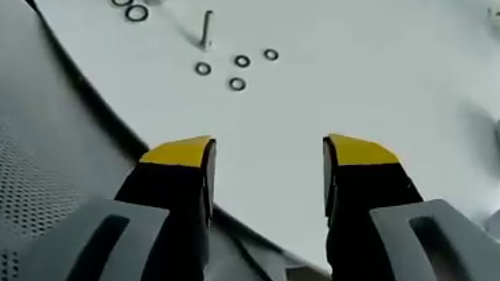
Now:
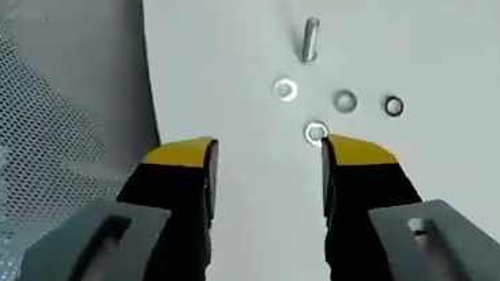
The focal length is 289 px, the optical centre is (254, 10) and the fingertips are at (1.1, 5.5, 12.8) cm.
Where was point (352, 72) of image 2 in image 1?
[239, 44]
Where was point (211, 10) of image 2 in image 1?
[126, 38]
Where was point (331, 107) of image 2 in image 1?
[235, 66]
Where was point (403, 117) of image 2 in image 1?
[280, 60]
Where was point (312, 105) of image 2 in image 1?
[225, 71]
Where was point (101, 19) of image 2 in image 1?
[38, 69]
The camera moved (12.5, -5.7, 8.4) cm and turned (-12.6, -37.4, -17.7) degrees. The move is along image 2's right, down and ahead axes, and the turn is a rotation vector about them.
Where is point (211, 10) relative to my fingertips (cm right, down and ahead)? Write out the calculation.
Match in image 1: (126, 38)
Lens distortion: too large to triangulate
Estimated depth ≈ 28.2 cm
Right of the camera = (x − centre x) × depth / focal length = (211 − 254) × 28.2 / 289 = -4.2 cm
Down from the camera = (y − centre y) × depth / focal length = (10 − 10) × 28.2 / 289 = 0.0 cm
From the fingertips = (right, down, depth) − fingertips = (-4.2, 0.0, 28.2) − (1.1, 5.5, 12.8) = (-5.3, -5.5, 15.4) cm
Would the fingertips close on that exact spot? no
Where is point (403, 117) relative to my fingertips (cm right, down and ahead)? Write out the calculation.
Match in image 1: (280, 60)
Lens distortion: too large to triangulate
Estimated depth ≈ 20.6 cm
Right of the camera ≈ 12.5 cm
Down from the camera ≈ 9.0 cm
From the fingertips = (right, down, depth) − fingertips = (12.5, 9.0, 20.6) − (1.1, 5.5, 12.8) = (11.4, 3.5, 7.8) cm
Would the fingertips close on that exact spot? no
